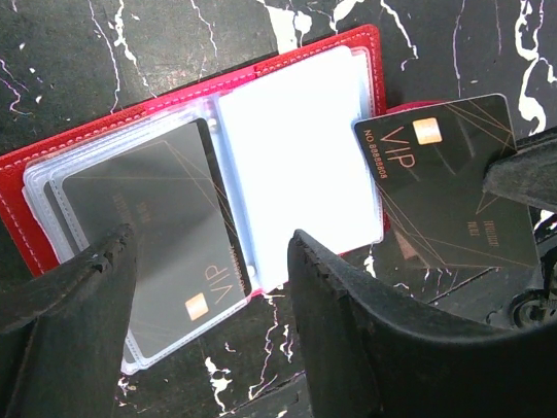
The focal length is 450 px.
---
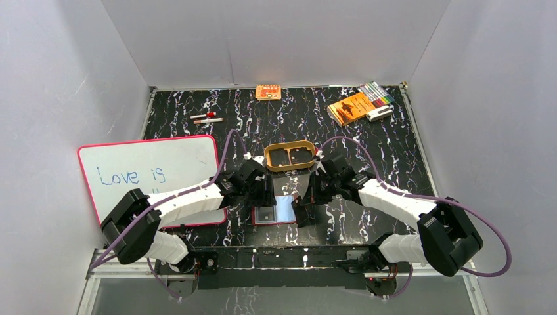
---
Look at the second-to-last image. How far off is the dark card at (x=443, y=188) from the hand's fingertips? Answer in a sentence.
It's 100 millimetres.
